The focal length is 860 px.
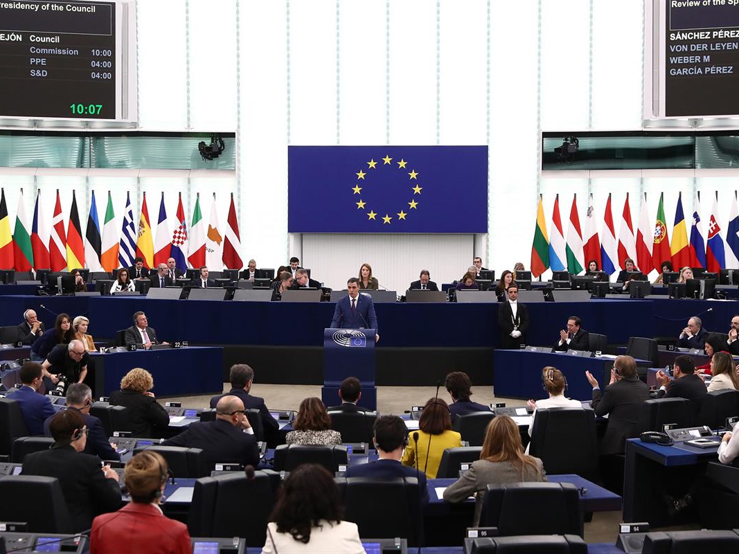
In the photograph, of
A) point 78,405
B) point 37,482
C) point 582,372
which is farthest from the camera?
point 582,372

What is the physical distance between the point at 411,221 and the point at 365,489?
18.8 meters

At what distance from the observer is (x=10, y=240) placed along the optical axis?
20.6 meters

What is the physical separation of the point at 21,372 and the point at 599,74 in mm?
20194

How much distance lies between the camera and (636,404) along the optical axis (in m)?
7.73

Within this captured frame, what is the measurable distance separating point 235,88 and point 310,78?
219 centimetres

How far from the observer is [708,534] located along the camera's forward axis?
345 cm

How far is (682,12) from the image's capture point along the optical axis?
20087 millimetres

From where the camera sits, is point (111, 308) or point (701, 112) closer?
point (111, 308)

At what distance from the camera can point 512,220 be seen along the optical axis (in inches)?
948

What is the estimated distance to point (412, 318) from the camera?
1391 centimetres

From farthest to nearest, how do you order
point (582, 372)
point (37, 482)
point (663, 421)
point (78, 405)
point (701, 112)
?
point (701, 112) > point (582, 372) > point (663, 421) > point (78, 405) > point (37, 482)

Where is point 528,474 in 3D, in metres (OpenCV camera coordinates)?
(0.90, 1.12, 4.86)

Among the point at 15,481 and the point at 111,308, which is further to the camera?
the point at 111,308

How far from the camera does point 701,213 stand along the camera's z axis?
2343 centimetres

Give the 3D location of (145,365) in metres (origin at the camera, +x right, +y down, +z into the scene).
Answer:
(-3.32, 1.31, 12.70)

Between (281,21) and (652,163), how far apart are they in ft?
37.1

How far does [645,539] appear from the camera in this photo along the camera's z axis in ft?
11.6

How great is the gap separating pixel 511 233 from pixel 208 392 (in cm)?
1273

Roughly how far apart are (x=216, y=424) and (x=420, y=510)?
197 cm

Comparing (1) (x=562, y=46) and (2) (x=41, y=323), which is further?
(1) (x=562, y=46)

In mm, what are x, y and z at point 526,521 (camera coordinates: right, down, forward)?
(787, 1230, 4317)

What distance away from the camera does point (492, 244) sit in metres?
24.1
